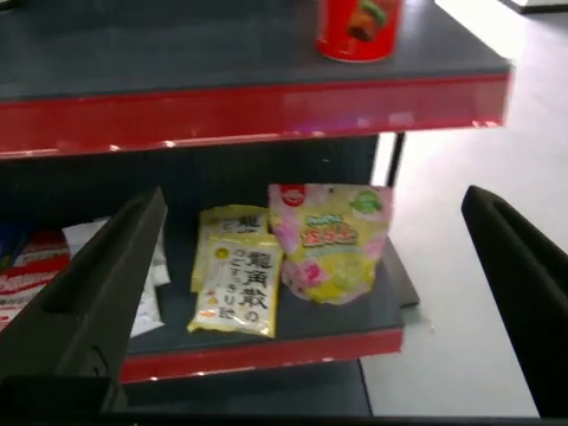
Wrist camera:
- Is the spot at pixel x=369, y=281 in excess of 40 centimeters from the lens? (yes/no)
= yes
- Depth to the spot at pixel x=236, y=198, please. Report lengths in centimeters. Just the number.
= 78.7
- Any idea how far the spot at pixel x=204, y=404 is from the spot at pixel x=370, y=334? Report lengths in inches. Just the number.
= 19.9
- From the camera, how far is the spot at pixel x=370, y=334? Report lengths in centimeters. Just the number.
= 61.9
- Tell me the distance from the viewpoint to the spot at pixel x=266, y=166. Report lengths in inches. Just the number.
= 29.5
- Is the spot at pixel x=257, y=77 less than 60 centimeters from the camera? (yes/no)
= yes
